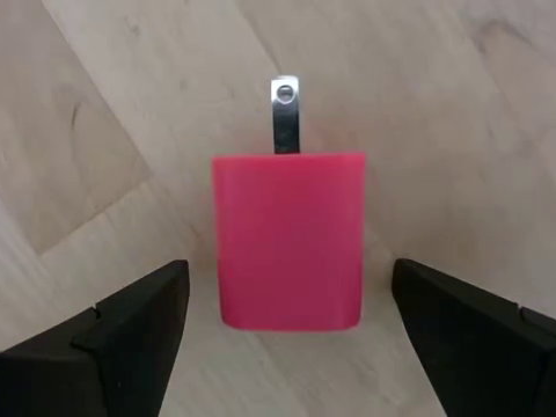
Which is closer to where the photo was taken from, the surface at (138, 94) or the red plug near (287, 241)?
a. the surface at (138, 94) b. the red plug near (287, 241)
b. the red plug near (287, 241)
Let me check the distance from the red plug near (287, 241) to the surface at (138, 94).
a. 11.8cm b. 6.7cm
b. 6.7cm
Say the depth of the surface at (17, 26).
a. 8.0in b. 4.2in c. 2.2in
b. 4.2in
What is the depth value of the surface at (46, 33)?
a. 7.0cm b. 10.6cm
b. 10.6cm
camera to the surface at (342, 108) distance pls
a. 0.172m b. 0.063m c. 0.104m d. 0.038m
c. 0.104m
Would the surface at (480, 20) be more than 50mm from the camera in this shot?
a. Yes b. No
a. Yes
